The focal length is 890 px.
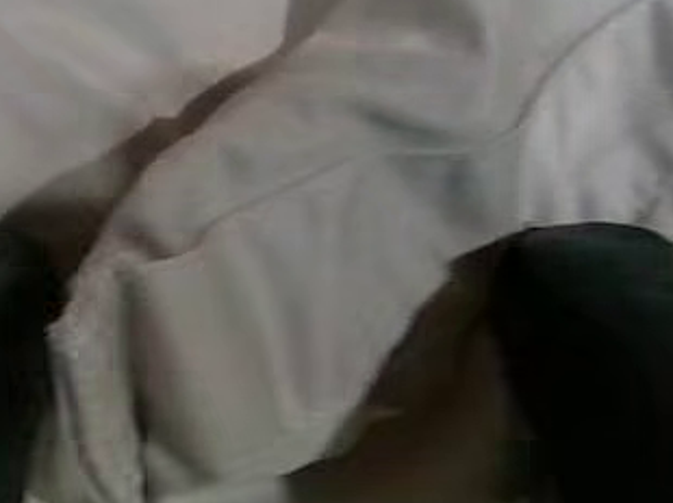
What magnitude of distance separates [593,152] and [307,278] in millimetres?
36

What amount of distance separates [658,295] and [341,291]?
0.103ft

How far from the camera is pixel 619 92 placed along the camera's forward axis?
104mm

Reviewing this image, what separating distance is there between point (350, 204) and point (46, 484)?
0.143ft

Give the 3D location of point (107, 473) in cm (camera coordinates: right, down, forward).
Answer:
(-2.3, 2.3, 8.9)

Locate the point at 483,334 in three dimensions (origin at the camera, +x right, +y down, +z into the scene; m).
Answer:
(0.015, 0.008, 0.093)

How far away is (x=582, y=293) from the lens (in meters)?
0.083

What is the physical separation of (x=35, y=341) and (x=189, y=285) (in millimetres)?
16

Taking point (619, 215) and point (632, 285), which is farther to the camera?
point (619, 215)

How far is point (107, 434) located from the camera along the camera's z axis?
88 mm

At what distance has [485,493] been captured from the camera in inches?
3.90

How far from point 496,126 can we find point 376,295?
0.072ft

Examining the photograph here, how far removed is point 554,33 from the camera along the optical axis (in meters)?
0.097

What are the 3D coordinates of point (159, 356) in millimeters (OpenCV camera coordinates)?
(-18, 11, 88)

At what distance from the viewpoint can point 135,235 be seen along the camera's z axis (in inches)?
3.52

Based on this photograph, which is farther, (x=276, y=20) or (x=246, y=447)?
(x=276, y=20)

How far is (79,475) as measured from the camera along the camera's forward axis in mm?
89

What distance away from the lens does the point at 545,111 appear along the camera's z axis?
9.7 cm

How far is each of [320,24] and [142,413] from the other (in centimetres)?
4.7

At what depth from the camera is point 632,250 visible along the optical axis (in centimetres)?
8.5
